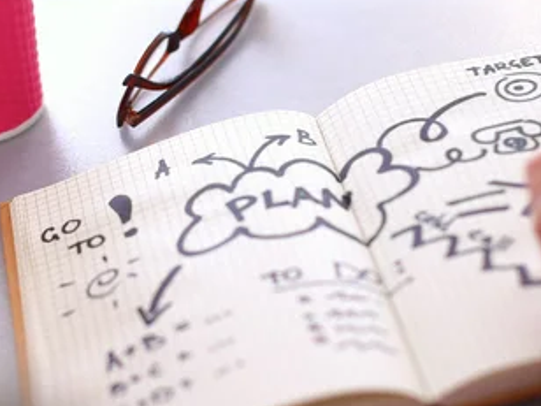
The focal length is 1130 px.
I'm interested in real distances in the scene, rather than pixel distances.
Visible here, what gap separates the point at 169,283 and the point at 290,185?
97 mm

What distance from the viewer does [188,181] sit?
677 millimetres

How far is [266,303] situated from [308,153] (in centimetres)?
14

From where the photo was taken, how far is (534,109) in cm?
68

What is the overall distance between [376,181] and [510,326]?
0.14 meters

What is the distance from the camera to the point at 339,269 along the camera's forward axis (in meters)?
0.59

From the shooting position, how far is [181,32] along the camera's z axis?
83cm

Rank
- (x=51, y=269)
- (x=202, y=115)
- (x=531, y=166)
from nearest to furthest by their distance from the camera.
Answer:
(x=531, y=166)
(x=51, y=269)
(x=202, y=115)

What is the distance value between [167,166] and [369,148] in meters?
0.12

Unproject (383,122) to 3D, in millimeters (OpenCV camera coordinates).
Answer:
(70, -50, 696)

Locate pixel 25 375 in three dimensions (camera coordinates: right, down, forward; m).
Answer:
(-0.13, 0.09, 0.59)

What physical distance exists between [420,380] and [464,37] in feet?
1.10

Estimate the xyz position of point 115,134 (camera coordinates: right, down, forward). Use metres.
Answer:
(-0.11, -0.05, 0.78)

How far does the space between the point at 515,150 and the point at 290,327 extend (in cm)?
19

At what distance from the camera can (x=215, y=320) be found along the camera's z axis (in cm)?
57

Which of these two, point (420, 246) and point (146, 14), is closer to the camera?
point (420, 246)

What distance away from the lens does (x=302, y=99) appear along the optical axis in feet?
2.53

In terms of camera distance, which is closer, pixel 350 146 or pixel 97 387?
pixel 97 387

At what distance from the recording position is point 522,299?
1.84ft

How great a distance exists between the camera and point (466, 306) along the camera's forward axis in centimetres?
57

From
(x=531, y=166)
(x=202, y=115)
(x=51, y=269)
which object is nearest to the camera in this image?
(x=531, y=166)

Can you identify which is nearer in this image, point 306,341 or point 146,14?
point 306,341

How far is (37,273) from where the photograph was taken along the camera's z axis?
25.6 inches
